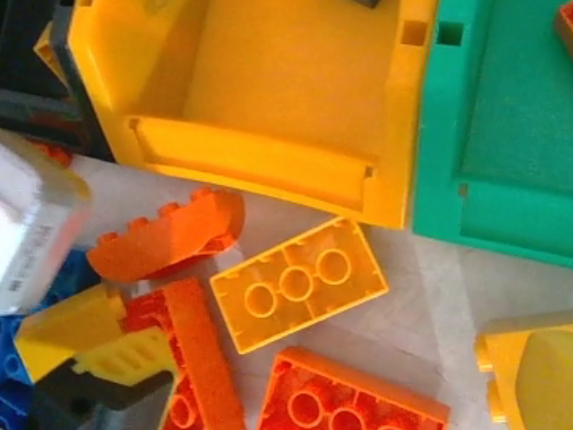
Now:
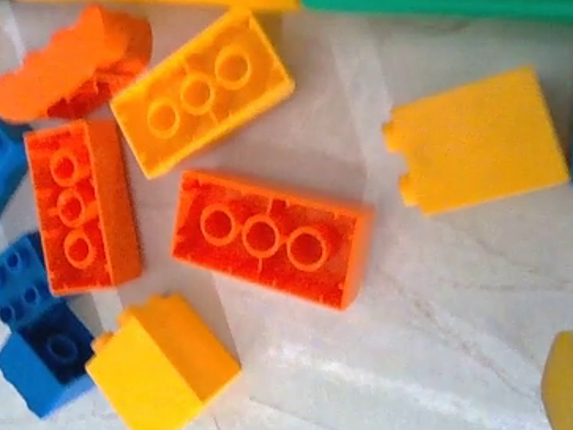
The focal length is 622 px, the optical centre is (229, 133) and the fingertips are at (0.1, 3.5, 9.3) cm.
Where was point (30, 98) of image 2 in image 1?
[132, 262]
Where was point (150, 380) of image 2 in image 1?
out of view
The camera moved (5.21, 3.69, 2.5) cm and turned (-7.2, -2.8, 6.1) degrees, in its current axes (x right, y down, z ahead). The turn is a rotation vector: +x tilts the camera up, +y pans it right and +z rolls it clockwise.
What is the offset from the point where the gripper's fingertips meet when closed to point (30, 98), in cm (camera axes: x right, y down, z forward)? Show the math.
Same point in image 1: (132, 262)
Lens distortion: small
Corrected for the turn = (132, 262) rotated by (7.2, 2.8, -6.1) degrees = (174, 189)
Shift in x = 174 - 30 = 144 px
Pixels from centre = 174 - 229 = -55 px
Depth = (focal length * move right - pixels from centre * move ahead) / shift = (622 * 5.21 - (-55) * 2.5) / 144 = (3240.62 - (-137.5)) / 144 = 3378.12 / 144 = 23.5 cm
Right of the camera = (x - centre x) * depth / focal length = (30 - 229) * 23.5 / 622 = -7.5 cm
Down from the camera = (y - centre y) * depth / focal length = (98 - 133) * 23.5 / 622 = -1.3 cm
From the fingertips = (right, down, depth) - fingertips = (-7.5, -1.3, 23.5) - (0.1, 3.5, 9.3) = (-7.6, -4.8, 14.2) cm
Between the fingers? no
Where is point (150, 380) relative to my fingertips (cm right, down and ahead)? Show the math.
Same point in image 1: out of view, so can't triangulate
Estimated depth ~ 21.2 cm
Right of the camera = (x - centre x) * depth / focal length = (150 - 229) * 21.2 / 622 = -2.7 cm
Down from the camera = (y - centre y) * depth / focal length = (380 - 133) * 21.2 / 622 = 8.4 cm
From the fingertips = (right, down, depth) - fingertips = (-2.7, 8.4, 21.2) - (0.1, 3.5, 9.3) = (-2.8, 4.9, 11.9) cm
Between the fingers? no
